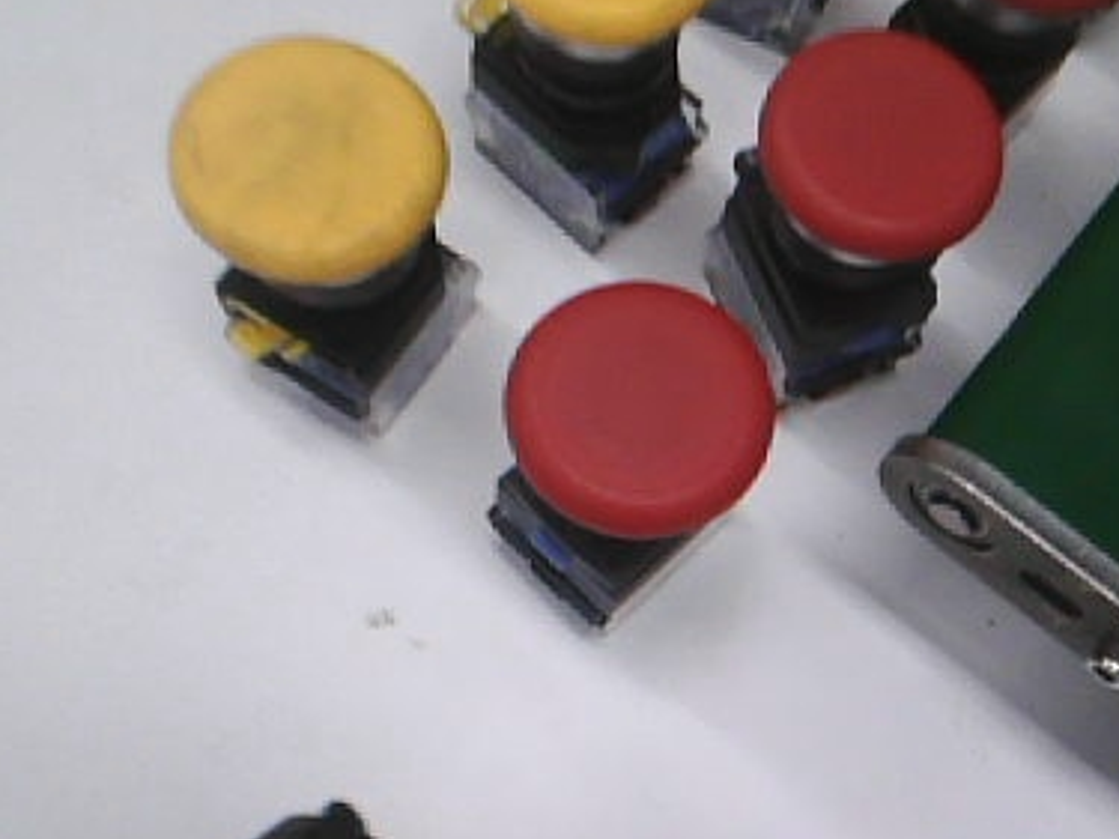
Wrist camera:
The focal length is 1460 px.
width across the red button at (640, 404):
0.038 m
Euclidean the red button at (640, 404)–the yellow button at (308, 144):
0.061 m
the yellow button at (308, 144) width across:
0.038 m
